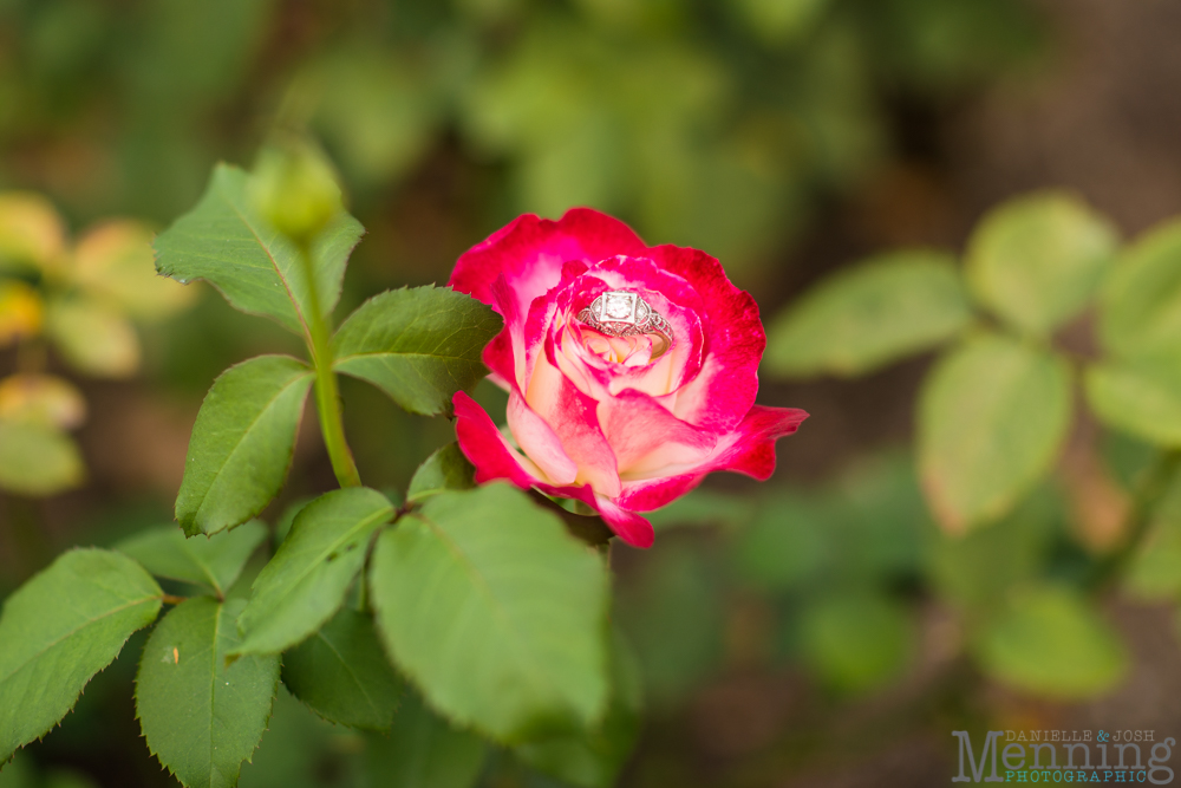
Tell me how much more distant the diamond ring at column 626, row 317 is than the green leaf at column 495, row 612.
The diamond ring at column 626, row 317 is 3.6 cm farther back.

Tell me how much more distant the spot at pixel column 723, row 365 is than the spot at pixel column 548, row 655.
The spot at pixel column 723, row 365 is 5.2 cm farther back.

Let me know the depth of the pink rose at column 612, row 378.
Depth: 22.4 cm.

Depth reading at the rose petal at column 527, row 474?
It's roughly 22.4 cm from the lens.

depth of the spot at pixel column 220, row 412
Depth: 23.1 cm.

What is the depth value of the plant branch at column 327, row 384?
Around 22.4 cm.

